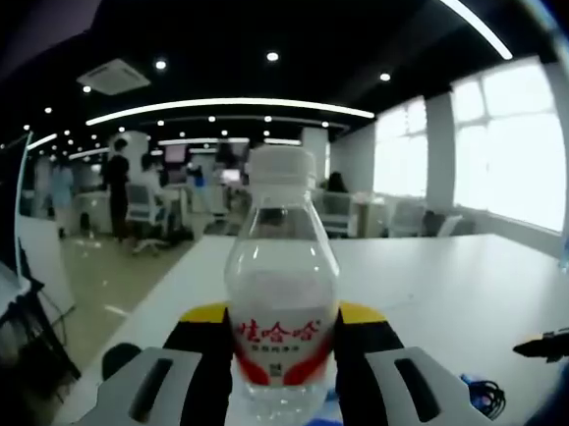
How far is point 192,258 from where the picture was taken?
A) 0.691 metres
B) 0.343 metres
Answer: A)
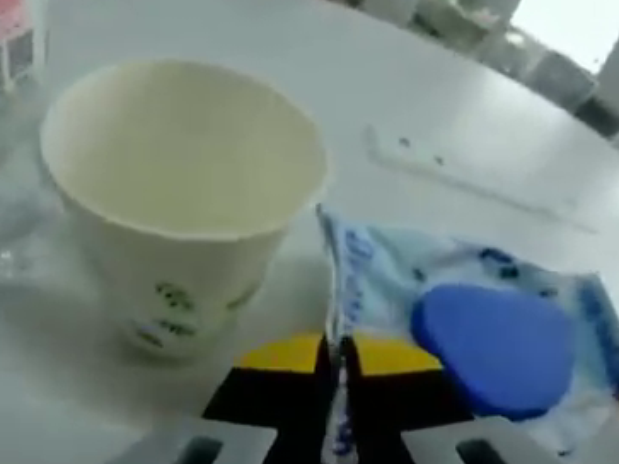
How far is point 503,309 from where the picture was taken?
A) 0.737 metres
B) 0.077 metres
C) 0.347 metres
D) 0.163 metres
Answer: D)
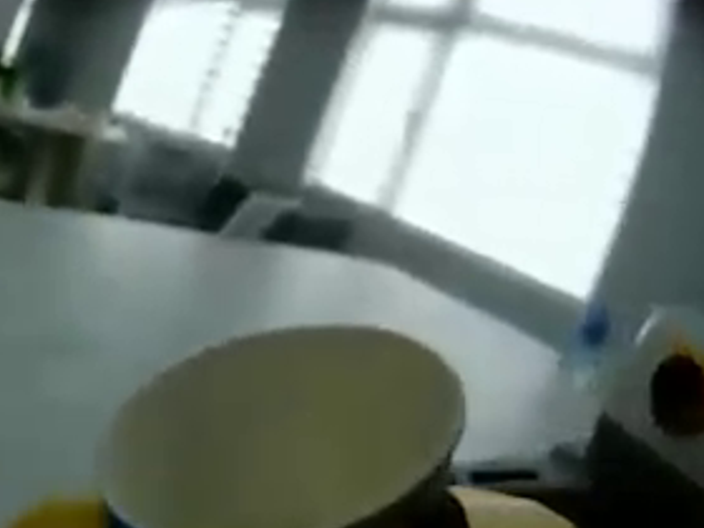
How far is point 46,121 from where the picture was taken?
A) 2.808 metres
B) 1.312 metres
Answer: A)
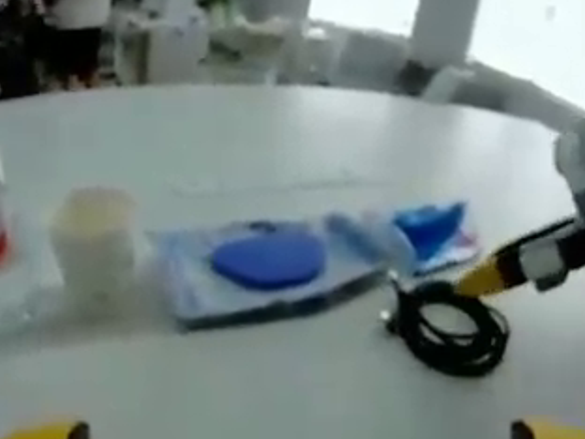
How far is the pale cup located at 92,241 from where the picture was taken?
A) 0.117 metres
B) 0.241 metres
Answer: B)
